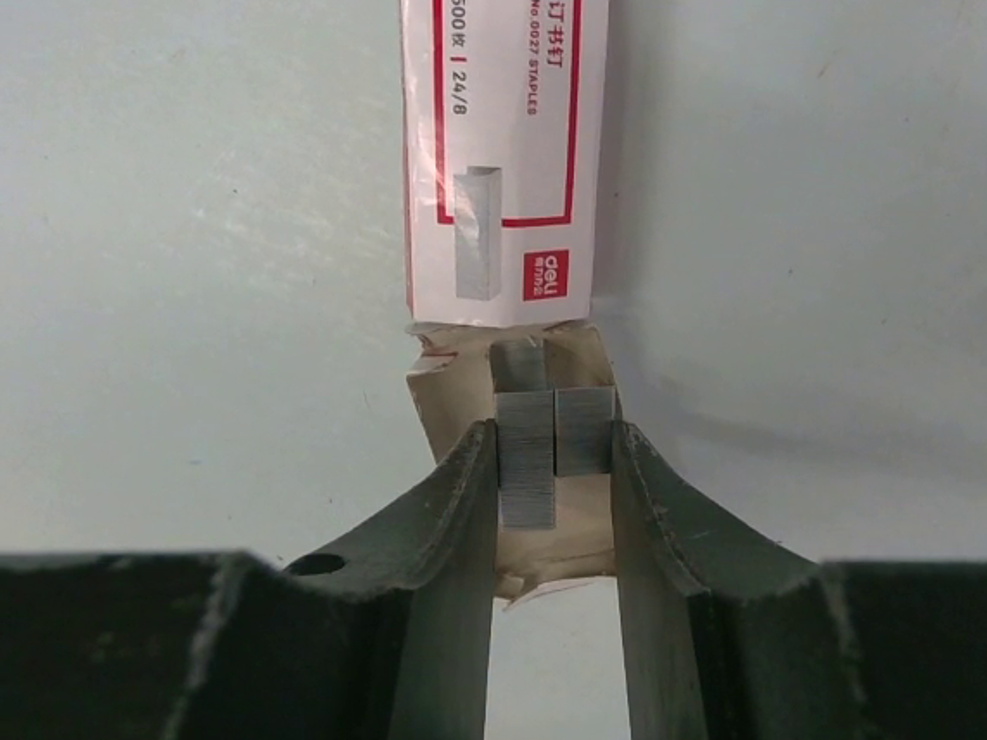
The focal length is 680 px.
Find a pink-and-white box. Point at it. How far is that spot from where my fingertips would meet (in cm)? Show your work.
Where the fingertips would meet: pixel (555, 435), depth ≈ 14.9 cm
Pink-and-white box: pixel (505, 16), depth ≈ 11.5 cm
Forward = object depth − fingertip depth = 11.5 − 14.9 = -3.4 cm
Right of the fingertips ≈ -0.8 cm
Down from the fingertips ≈ -7.5 cm
Straight-line distance = √(forward² + right² + down²) = √((-3.4)² + (-0.8)² + (-7.5)²) = 8.3 cm
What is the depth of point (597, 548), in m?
0.173
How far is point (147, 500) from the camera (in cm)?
17.2
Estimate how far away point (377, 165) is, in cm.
14.2
